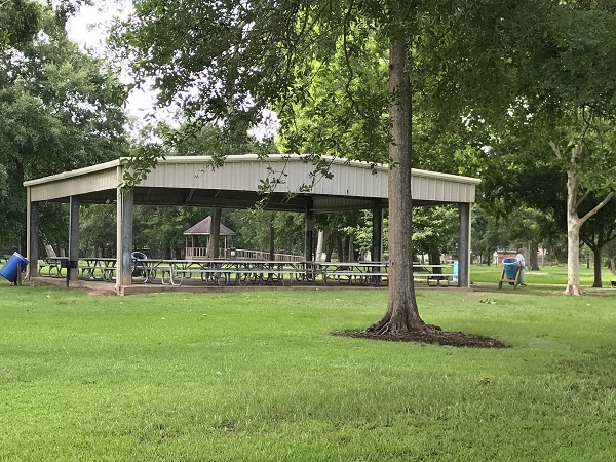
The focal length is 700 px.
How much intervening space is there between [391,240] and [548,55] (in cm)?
450

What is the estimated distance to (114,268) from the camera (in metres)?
21.1

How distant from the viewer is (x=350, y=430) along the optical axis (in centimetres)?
496

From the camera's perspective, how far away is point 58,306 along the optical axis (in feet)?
45.9

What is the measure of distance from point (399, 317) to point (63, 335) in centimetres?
488

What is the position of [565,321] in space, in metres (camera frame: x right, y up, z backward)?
(4.71, -1.66, -12.87)

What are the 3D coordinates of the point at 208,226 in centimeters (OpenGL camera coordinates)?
(-695, 32, -4928)

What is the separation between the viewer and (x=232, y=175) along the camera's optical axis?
18781mm

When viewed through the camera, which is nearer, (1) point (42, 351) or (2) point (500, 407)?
(2) point (500, 407)

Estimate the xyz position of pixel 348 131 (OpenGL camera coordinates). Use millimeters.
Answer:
(473, 1155, -8188)

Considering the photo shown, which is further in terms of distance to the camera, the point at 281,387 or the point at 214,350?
the point at 214,350

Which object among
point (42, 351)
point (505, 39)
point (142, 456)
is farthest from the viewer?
point (42, 351)

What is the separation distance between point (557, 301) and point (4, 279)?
18959 mm

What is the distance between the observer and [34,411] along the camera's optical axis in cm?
536

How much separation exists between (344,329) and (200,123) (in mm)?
6164

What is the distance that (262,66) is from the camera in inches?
237

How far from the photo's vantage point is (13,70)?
2770 cm

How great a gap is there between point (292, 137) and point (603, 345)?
18.4ft

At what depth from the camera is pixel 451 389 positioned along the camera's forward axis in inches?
250

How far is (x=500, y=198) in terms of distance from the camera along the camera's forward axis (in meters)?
27.1

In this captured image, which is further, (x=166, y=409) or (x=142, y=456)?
(x=166, y=409)

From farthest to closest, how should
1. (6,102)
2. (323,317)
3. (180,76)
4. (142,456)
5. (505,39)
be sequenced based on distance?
(6,102) > (323,317) > (505,39) > (180,76) > (142,456)

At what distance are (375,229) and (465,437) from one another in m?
19.6
